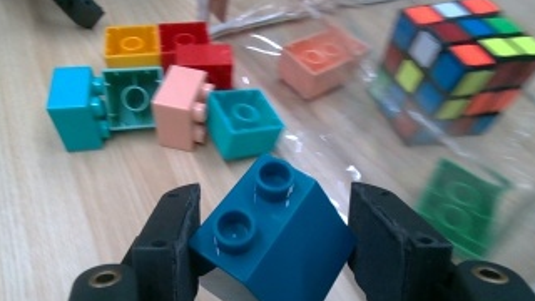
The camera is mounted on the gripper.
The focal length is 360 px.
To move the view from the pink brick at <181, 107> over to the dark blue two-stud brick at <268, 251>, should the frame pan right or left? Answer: Right.
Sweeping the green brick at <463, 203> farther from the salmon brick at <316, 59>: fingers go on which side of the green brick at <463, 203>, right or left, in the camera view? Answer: Left.
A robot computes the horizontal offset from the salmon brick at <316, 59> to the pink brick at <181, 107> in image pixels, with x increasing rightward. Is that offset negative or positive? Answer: Negative.
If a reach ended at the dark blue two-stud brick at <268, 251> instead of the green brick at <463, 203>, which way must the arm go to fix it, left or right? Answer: Right.
